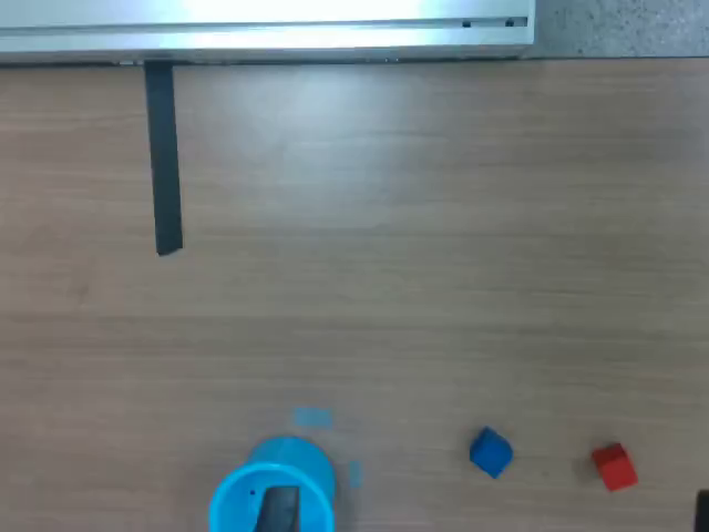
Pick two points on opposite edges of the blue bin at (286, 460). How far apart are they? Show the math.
Real span ~ 9.4 cm
Edges: (222, 484), (335, 484)
Span in pixels = 335 - 222 = 113 px
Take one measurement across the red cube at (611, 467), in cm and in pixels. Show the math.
Real span ~ 2.5 cm
Edges: (600, 473), (630, 460)
Span in pixels = sqrt((630 - 600)**2 + (473 - 460)**2) = 33 px
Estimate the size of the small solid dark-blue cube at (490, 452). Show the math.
Real span ~ 3.1 cm
Edges: (479, 468), (502, 437)
Span in pixels = sqrt((502 - 479)**2 + (468 - 437)**2) = 39 px
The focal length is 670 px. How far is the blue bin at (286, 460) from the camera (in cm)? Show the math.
Depth = focal length * real span / span in pixels = 670 * 9.4 / 113 = 55.7 cm
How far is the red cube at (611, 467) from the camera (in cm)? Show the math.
Depth = focal length * real span / span in pixels = 670 * 2.5 / 33 = 50.8 cm
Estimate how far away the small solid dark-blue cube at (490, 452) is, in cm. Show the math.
Depth = focal length * real span / span in pixels = 670 * 3.1 / 39 = 53.3 cm
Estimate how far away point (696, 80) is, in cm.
51.8
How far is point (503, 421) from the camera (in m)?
0.578
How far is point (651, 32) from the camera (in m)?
1.218
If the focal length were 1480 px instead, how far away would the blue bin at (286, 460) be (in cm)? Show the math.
Depth = focal length * real span / span in pixels = 1480 * 9.4 / 113 = 123.1 cm
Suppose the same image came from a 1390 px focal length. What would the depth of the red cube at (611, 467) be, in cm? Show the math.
Depth = focal length * real span / span in pixels = 1390 * 2.5 / 33 = 105.3 cm
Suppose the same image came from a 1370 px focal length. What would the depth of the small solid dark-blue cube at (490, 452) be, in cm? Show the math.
Depth = focal length * real span / span in pixels = 1370 * 3.1 / 39 = 108.9 cm
